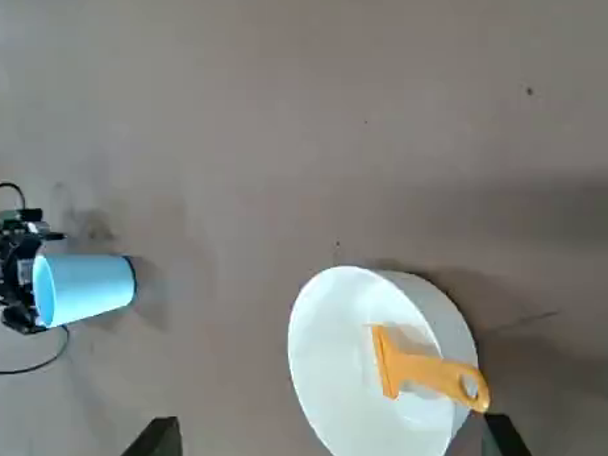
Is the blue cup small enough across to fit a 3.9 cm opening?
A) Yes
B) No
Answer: B)
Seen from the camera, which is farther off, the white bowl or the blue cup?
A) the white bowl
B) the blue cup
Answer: B)
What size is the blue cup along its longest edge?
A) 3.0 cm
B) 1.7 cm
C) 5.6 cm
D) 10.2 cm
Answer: D)
